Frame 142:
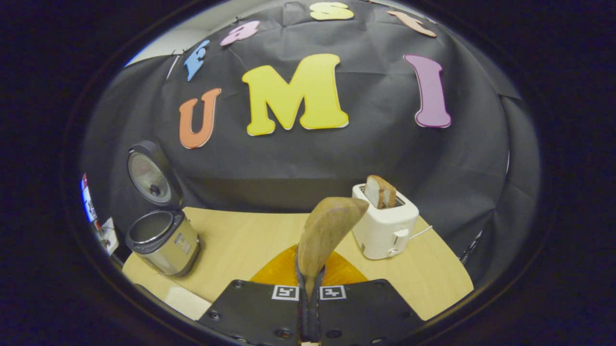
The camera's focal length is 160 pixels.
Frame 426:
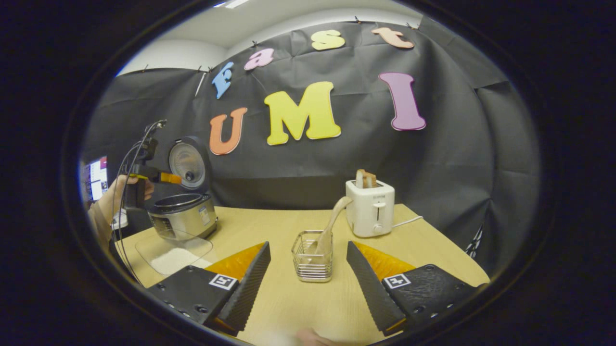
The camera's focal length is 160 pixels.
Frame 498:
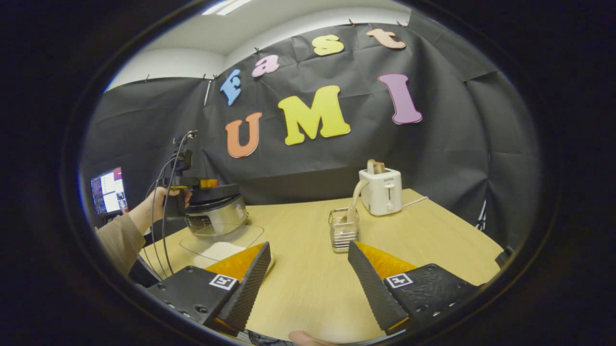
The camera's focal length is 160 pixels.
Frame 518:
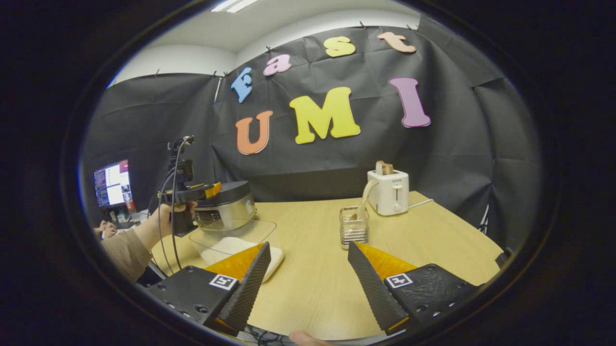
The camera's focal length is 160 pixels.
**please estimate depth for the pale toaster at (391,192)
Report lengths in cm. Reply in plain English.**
The depth is 48.3cm.

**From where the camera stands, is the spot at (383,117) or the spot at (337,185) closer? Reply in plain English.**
Closer: the spot at (383,117)

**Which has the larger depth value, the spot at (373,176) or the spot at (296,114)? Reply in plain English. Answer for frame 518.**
That's the spot at (296,114).

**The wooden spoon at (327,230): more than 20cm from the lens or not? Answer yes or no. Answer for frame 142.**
No

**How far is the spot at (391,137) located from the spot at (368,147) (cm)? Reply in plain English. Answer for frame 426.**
Looks like 10.6cm.

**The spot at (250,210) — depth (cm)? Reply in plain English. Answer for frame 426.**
79.3cm or so.

